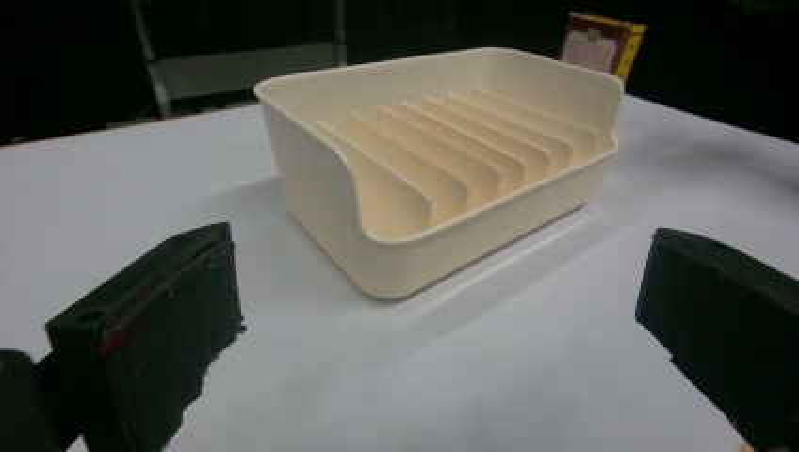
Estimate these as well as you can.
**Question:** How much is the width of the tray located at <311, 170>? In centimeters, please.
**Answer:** roughly 24 cm

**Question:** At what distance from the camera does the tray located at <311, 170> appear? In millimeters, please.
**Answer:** roughly 219 mm

